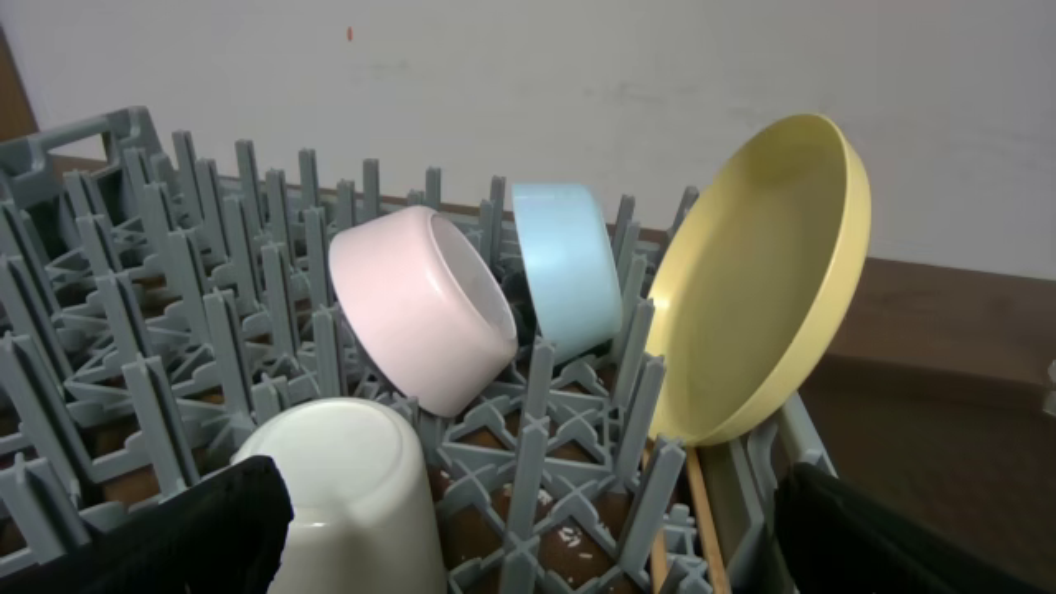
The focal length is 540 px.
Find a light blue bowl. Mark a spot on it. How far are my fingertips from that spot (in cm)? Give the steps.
Where the fingertips would meet: pixel (527, 487), depth ≈ 9.5 cm
Light blue bowl: pixel (563, 236), depth ≈ 28.9 cm
Ahead = object depth − fingertip depth = 28.9 − 9.5 = 19.4 cm
Right of the fingertips ≈ 1.8 cm
Down from the fingertips ≈ -6.7 cm
Straight-line distance = √(ahead² + right² + down²) = √(19.4² + 1.8² + (-6.7)²) = 20.6 cm
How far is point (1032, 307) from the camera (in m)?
0.567
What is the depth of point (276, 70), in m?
0.548
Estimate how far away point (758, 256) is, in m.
0.301
